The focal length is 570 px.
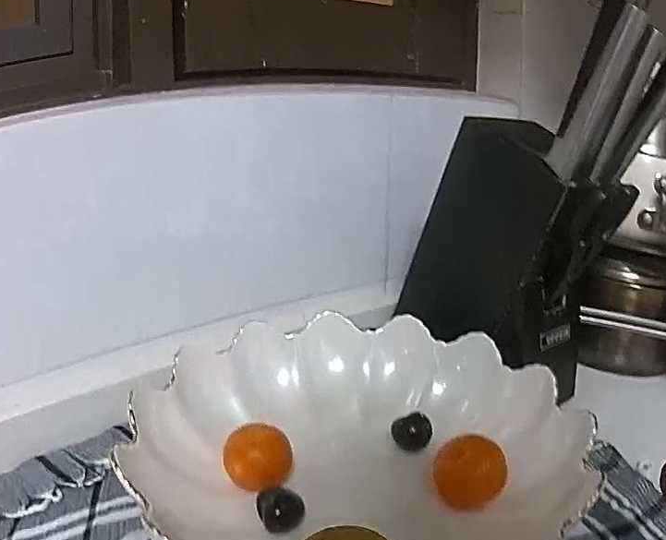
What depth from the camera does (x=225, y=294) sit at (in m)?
0.469

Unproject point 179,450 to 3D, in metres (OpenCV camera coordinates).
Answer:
(-0.099, 0.112, 0.341)

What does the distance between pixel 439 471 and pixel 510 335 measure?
137 millimetres

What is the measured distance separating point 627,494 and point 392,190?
0.339 metres

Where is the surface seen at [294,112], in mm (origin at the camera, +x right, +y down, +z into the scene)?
(-32, -132, 459)

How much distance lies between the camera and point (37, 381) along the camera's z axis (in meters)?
0.384

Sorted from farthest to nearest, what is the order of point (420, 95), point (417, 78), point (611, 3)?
point (417, 78), point (420, 95), point (611, 3)

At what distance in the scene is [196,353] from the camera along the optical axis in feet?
1.288

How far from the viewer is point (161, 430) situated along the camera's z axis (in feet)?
1.103

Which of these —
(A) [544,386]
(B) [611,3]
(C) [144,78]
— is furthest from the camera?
(C) [144,78]

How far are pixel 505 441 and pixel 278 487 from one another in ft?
0.519

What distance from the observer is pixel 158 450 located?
0.321 meters

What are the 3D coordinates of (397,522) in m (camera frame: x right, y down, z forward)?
(0.039, 0.149, 0.312)

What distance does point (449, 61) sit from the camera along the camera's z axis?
2.043 feet

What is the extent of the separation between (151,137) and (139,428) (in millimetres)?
210

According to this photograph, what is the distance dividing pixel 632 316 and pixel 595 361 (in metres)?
0.065

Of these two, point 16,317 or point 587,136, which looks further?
point 16,317

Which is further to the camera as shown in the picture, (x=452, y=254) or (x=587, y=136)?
(x=452, y=254)

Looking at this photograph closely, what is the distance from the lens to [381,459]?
14.64 inches

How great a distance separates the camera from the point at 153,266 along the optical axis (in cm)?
42.4

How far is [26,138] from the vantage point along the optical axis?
343mm

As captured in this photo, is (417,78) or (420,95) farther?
(417,78)

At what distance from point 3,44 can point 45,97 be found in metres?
0.076
